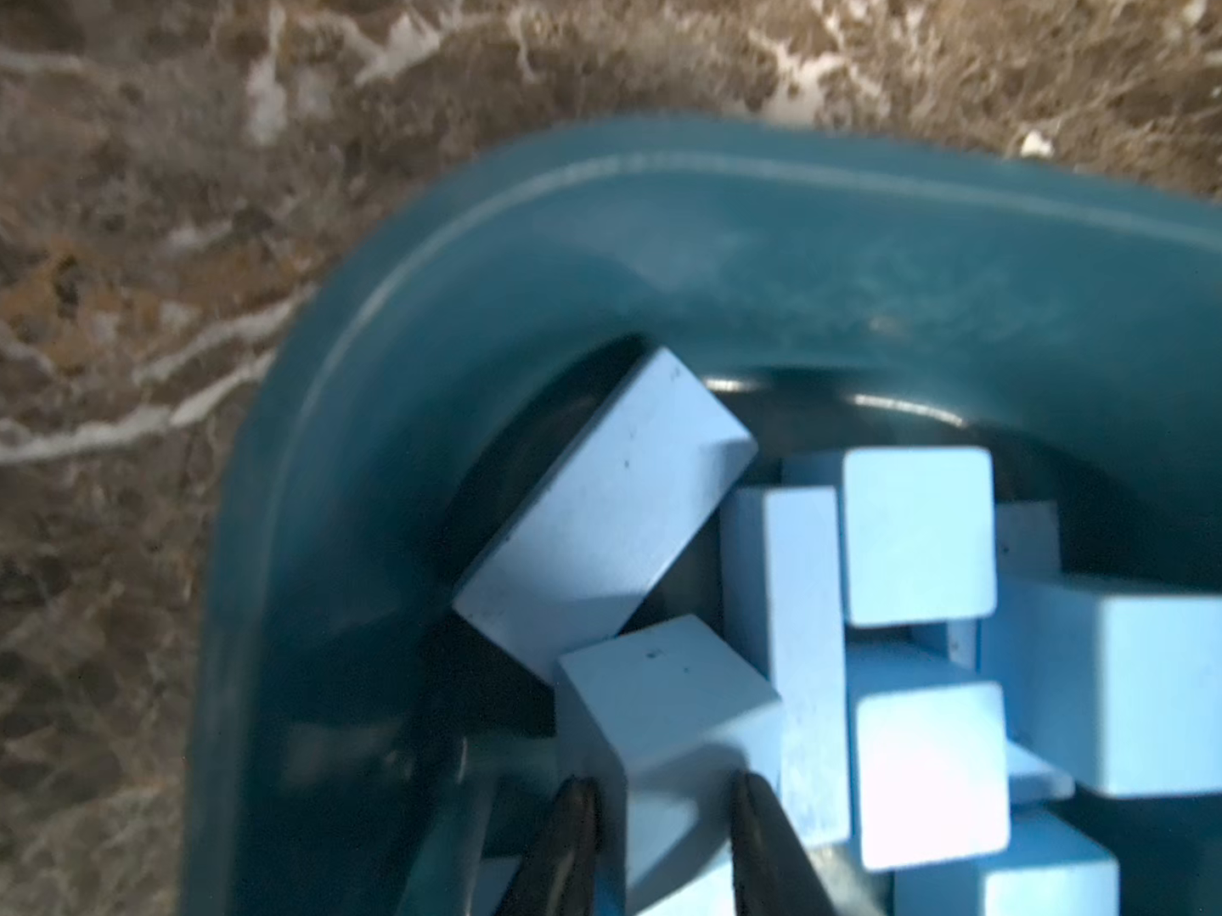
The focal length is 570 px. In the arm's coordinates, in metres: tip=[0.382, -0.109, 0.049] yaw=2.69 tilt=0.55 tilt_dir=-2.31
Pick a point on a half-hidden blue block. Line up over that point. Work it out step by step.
Half-hidden blue block: pixel (665, 687)
Going straight down, the gripper lands at: (655, 799)
Offset right in the picture ≈ 0.002 m
Offset up in the picture ≈ 0.017 m
Picture right, in the arm's axes = (cos(yaw), sin(yaw)) = (cos(2.69), sin(2.69)) = (-0.900, 0.436)
Picture up, in the arm's axes = (-sin(yaw), cos(yaw)) = (-0.436, -0.900)
Move = offset right × picture right + offset up × picture up = 0.002 × (-0.900, 0.436) + 0.017 × (-0.436, -0.900) = (-0.009, -0.014) m
Goal = tip + move = (0.382, -0.109) + (-0.009, -0.014) = (0.373, -0.123) m
Length of the move = √((-0.009)² + (-0.014)²) = 0.017 m
Lined up before the move (within 0.02 m)? 0.017 < 0.02, so yes
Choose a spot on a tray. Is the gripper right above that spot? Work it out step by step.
Tray: pixel (736, 247)
Going straight down, the gripper lands at: (655, 799)
Offset right in the picture ≈ 0.008 m
Offset up in the picture ≈ 0.080 m
Picture right, in the arm's axes = (cos(yaw), sin(yaw)) = (cos(2.69), sin(2.69)) = (-0.900, 0.436)
Picture up, in the arm's axes = (-sin(yaw), cos(yaw)) = (-0.436, -0.900)
Move = offset right × picture right + offset up × picture up = 0.008 × (-0.900, 0.436) + 0.080 × (-0.436, -0.900) = (-0.042, -0.069) m
Goal = tip + move = (0.382, -0.109) + (-0.042, -0.069) = (0.340, -0.178) m
Length of the move = √((-0.042)² + (-0.069)²) = 0.081 m
Lined up (within 0.02 m)? 0.081 ≥ 0.02, so no
